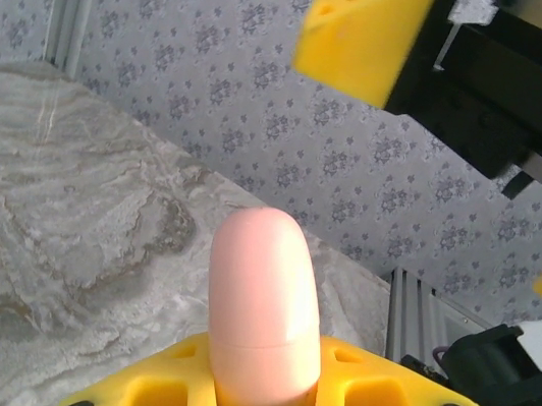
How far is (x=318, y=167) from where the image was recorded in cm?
68.9

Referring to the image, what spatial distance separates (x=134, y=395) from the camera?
2.57 inches

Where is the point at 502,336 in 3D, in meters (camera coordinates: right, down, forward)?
(0.214, 0.123, 0.369)

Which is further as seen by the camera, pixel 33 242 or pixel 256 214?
pixel 33 242

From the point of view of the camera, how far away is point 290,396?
65 millimetres

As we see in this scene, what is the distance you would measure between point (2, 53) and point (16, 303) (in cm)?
50.2

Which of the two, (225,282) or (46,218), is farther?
(46,218)

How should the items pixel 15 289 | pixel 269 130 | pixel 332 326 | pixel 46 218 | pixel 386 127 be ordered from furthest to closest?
1. pixel 269 130
2. pixel 386 127
3. pixel 332 326
4. pixel 46 218
5. pixel 15 289

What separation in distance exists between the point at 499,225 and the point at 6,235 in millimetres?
671

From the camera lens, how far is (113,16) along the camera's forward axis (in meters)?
0.693

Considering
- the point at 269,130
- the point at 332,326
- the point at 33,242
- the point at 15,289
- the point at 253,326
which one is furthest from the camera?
the point at 269,130

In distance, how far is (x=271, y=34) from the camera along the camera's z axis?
0.630 metres

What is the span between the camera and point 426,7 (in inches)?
5.96

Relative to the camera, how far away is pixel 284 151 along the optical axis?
0.696 m

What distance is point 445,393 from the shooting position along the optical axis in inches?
2.56

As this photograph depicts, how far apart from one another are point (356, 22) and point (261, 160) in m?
0.580

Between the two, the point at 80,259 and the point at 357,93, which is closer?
the point at 357,93

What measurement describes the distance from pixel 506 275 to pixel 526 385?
1.230 feet

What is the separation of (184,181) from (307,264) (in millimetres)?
544

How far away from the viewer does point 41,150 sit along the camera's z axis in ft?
1.637

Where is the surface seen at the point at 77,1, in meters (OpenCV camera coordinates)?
(-0.335, -0.350, 0.685)

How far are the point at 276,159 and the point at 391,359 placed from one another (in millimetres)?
369

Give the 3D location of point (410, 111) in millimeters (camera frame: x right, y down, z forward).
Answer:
(66, -43, 191)
